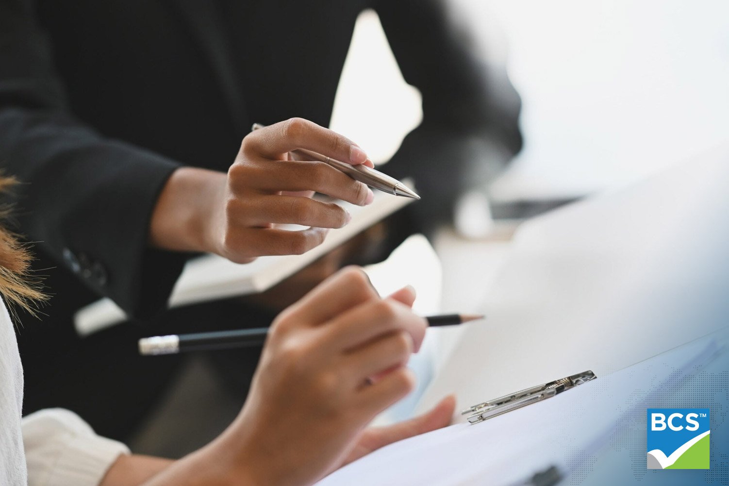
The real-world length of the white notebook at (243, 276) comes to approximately 9.8 in.
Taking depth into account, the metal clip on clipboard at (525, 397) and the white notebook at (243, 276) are 9.2 in apart.
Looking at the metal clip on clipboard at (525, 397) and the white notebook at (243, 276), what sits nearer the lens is the metal clip on clipboard.
